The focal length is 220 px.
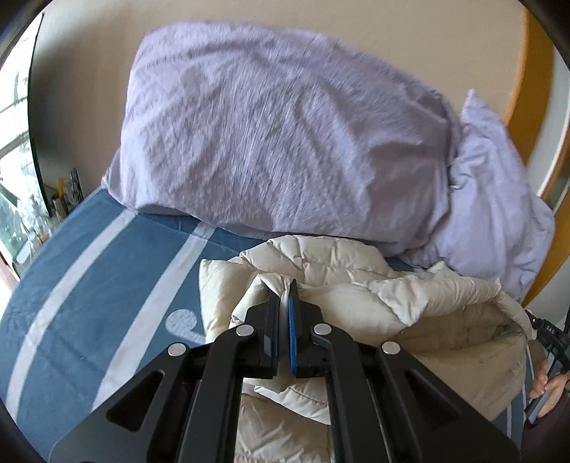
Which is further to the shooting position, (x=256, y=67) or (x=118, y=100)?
(x=118, y=100)

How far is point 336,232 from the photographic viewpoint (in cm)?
30.2

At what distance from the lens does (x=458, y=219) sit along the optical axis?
0.316 metres

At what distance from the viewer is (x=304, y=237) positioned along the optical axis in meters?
0.291

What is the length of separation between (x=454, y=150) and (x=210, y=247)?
0.464m

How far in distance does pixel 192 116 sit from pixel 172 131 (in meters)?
0.034

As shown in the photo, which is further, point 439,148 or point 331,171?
point 439,148

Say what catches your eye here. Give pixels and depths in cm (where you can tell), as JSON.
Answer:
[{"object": "cream puffer jacket", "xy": [356, 296]}, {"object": "blue striped bed", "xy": [107, 267], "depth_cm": 21.0}, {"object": "lilac duvet", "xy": [285, 135], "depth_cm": 24.7}]

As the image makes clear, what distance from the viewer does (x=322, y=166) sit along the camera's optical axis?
259mm

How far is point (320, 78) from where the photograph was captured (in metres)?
0.230

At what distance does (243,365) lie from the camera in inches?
2.52

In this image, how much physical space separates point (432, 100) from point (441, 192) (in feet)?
0.541

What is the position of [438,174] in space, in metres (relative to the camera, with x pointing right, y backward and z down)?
(0.275, -0.312, -0.103)

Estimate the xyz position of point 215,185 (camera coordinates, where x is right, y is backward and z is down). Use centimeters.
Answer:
(-8.7, -26.3, -6.0)

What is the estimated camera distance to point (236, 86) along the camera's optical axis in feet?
0.747

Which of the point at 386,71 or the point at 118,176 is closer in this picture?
the point at 386,71

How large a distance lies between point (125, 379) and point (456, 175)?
22.56 inches

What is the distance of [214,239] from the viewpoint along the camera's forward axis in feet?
0.994
